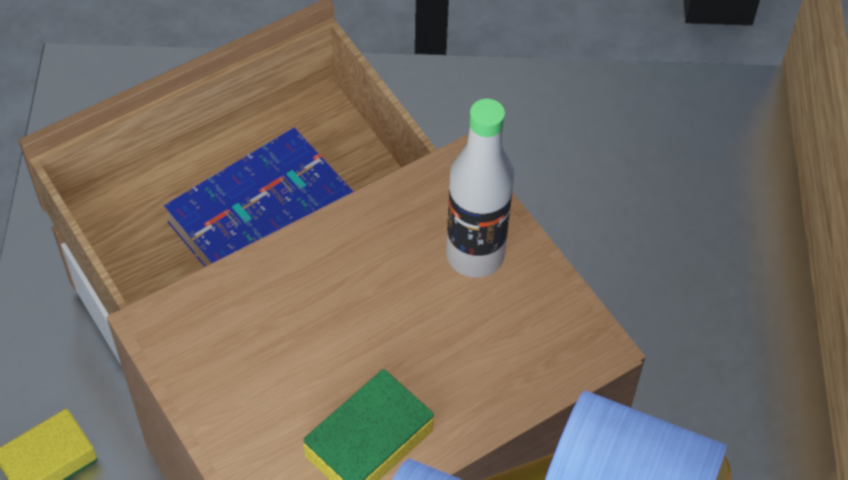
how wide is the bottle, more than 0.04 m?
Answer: yes
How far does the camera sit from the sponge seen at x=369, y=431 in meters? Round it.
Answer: approximately 1.4 m
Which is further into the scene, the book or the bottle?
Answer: the book
